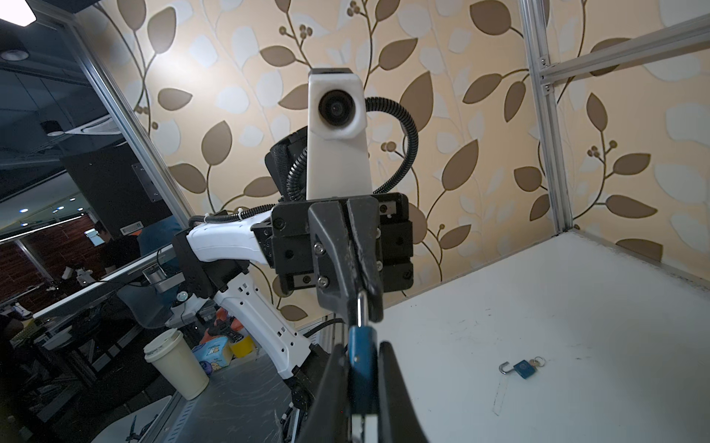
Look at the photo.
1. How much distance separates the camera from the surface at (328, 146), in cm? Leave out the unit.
16.7
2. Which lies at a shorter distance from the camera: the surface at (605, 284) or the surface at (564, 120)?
surface at (605, 284)
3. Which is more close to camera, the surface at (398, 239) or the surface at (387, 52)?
surface at (398, 239)
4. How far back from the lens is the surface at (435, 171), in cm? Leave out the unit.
72.5
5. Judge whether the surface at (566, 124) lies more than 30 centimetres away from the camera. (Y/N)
Y
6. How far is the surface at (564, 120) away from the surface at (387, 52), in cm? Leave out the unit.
49.9
